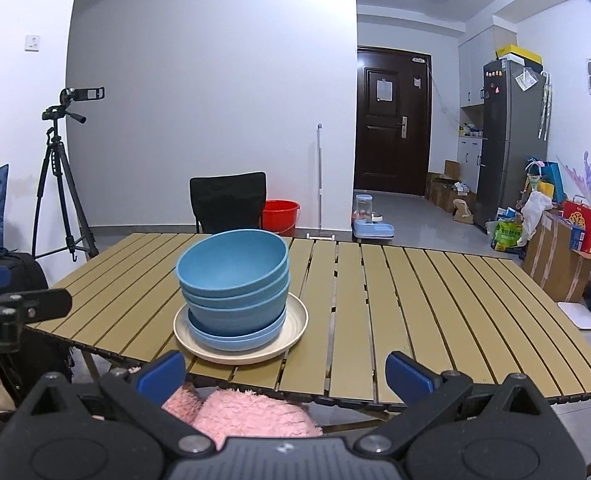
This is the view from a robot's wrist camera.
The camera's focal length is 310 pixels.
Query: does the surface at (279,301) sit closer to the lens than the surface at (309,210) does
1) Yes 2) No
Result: 1)
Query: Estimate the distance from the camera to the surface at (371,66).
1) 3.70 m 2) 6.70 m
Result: 1)
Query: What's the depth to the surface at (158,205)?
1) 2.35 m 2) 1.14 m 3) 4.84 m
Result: 1)
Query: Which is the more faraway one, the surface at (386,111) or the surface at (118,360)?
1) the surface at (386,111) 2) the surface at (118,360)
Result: 1)
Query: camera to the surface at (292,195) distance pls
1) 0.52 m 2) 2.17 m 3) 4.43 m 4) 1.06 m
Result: 2)
